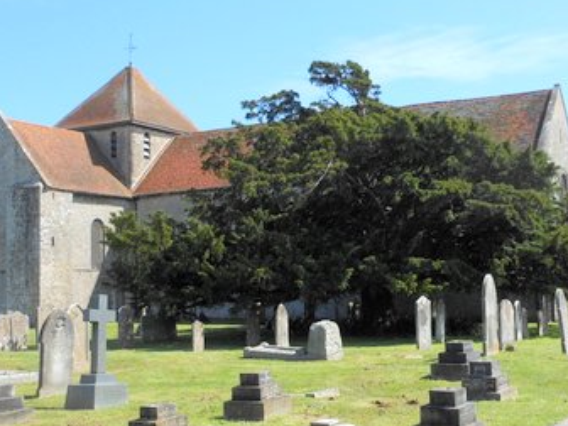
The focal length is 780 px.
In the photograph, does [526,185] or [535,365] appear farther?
[526,185]

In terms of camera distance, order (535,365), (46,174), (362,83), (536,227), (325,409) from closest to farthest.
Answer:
(325,409)
(535,365)
(536,227)
(362,83)
(46,174)

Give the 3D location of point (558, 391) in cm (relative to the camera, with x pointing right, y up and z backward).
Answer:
(458, -297, -1275)

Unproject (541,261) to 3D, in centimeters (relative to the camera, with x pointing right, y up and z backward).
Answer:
(806, -150, -2399)

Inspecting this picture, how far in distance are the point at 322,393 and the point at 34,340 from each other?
17.8 m

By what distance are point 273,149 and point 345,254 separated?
477 centimetres

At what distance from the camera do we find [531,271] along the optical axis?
2435cm

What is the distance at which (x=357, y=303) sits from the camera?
2942cm

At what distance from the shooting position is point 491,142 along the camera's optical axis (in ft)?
85.4

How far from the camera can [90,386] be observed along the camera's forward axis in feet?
40.4

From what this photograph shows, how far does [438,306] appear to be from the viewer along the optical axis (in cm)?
2402

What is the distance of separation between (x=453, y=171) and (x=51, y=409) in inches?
670

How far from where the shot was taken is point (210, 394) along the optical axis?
13.5 meters

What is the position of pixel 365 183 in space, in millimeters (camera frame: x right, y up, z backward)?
(2863, 1031, -26997)

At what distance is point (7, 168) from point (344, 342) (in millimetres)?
20241

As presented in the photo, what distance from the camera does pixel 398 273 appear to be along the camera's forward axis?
954 inches

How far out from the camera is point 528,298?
96.4 feet

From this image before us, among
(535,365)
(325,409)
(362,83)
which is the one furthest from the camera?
(362,83)

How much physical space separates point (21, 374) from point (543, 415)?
35.0ft

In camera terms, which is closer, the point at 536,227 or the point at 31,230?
the point at 536,227

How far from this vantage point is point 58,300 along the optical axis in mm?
35985

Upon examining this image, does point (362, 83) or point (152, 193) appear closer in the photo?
point (362, 83)

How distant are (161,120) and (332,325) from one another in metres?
26.4
